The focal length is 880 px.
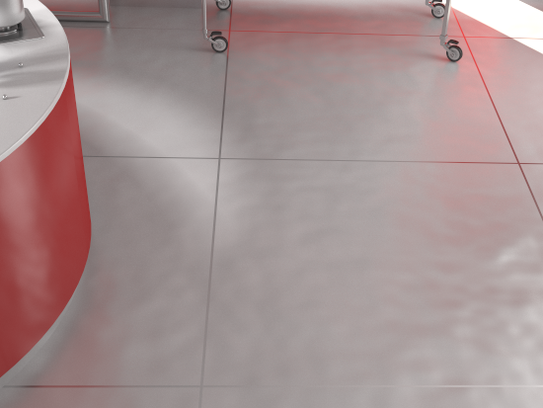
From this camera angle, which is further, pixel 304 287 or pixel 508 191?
pixel 508 191

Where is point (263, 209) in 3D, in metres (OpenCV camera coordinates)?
(-0.04, 0.03, 3.99)

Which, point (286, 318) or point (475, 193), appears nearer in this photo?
point (286, 318)

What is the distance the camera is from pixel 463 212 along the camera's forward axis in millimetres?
3997

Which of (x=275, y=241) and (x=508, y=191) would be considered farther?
(x=508, y=191)

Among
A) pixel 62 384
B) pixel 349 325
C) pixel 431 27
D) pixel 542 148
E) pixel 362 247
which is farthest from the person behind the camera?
pixel 431 27

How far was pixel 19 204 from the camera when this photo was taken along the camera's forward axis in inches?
112

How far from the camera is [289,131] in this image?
15.0 ft

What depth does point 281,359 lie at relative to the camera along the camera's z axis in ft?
10.6

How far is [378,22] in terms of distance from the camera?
225 inches

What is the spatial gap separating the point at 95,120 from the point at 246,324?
174 centimetres

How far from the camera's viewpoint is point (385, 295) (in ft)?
11.5

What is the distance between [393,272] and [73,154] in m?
1.38

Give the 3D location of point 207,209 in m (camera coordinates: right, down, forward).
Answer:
(-0.29, 0.03, 3.98)

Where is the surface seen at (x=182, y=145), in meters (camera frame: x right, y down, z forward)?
(-0.45, -0.29, 4.42)

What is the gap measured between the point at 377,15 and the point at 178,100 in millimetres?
1725

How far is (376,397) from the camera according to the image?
307cm

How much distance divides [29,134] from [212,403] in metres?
1.09

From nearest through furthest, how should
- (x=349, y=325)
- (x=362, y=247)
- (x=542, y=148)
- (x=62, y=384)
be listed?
(x=62, y=384) → (x=349, y=325) → (x=362, y=247) → (x=542, y=148)

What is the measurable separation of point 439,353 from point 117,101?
238 cm

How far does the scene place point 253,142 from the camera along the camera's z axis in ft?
14.6

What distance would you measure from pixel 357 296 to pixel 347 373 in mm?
429

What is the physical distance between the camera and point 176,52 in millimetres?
5277
